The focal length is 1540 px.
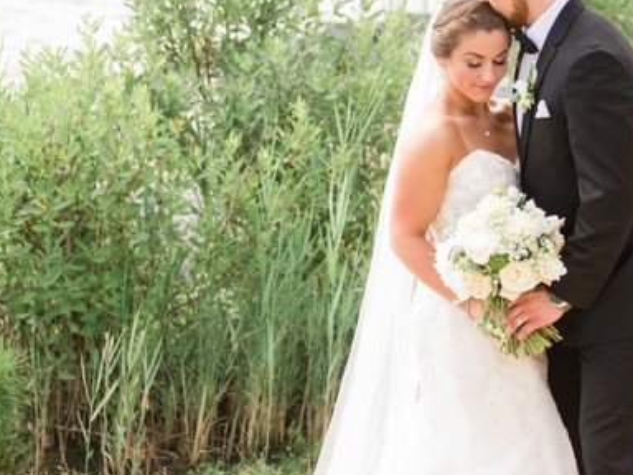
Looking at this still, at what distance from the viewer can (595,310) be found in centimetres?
435

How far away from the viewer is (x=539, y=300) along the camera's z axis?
14.1 feet

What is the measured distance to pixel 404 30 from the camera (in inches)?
314

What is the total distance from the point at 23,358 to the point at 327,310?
4.64 ft

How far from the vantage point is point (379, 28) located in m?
9.17

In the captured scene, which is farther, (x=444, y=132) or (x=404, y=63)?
(x=404, y=63)

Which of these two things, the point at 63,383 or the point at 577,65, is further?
the point at 63,383

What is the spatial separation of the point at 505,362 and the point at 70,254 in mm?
2735

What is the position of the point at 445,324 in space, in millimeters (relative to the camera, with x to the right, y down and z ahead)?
(392, 262, 4652)

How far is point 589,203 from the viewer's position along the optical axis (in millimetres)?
4197

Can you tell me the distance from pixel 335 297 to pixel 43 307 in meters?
1.30

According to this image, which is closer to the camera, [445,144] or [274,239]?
[445,144]

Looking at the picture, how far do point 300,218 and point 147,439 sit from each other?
4.08 ft

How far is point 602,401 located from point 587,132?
773 mm

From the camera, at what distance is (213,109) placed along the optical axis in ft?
24.9

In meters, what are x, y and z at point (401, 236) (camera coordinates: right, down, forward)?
(0.26, 0.00, 4.63)

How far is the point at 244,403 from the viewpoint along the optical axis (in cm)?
711

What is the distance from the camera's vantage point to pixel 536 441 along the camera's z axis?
4.57 meters

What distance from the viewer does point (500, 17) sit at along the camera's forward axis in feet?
14.5

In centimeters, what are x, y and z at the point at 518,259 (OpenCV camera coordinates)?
(55, 6, 419)

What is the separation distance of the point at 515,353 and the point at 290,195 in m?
2.88
